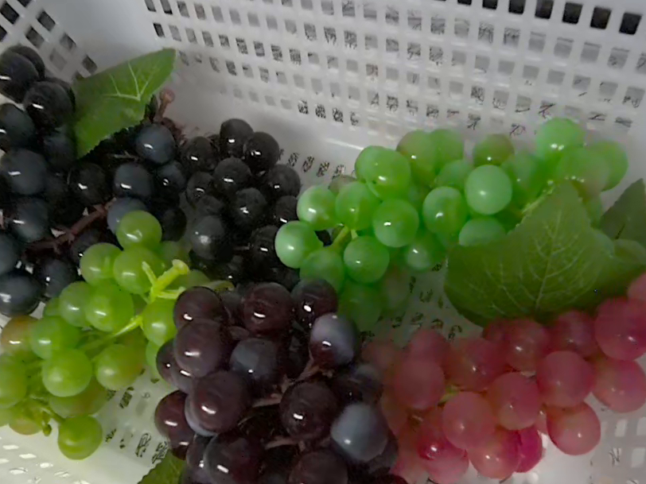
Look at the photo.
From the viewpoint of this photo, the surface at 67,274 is ten inches away.
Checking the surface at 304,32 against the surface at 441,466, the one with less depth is the surface at 441,466.
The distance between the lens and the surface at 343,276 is nine inches.
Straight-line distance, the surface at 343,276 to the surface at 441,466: three inches.
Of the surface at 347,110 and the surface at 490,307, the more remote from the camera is the surface at 347,110.
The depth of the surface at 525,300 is eight inches.
